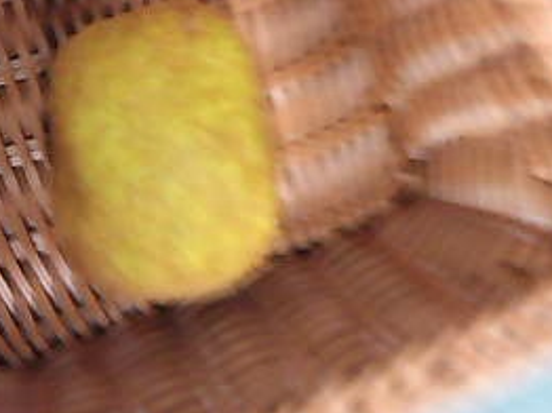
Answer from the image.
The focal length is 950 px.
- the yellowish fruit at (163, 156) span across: 0.050 m
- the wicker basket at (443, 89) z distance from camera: 0.251 m
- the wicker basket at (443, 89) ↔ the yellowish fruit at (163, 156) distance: 0.080 m
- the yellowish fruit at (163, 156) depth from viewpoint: 0.211 m
